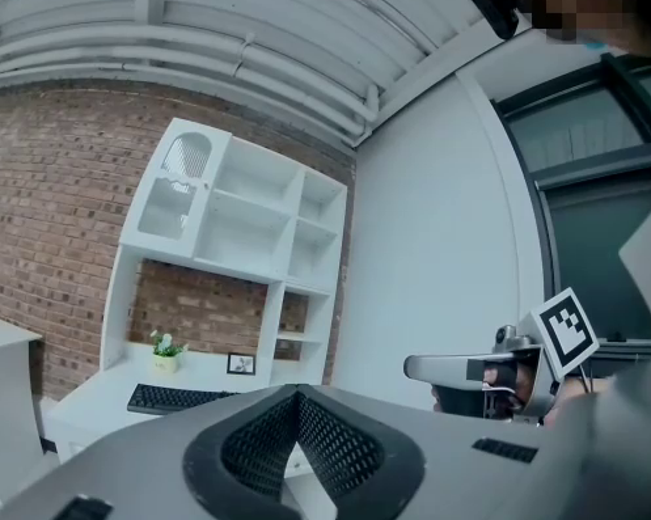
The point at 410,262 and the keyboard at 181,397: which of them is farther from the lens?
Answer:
point at 410,262
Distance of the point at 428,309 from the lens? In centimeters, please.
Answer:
94.4
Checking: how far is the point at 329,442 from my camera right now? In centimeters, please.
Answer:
6.8
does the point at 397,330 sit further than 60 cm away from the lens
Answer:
Yes.
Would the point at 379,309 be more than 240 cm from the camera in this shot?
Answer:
No.
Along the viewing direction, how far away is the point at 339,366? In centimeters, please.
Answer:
128.7
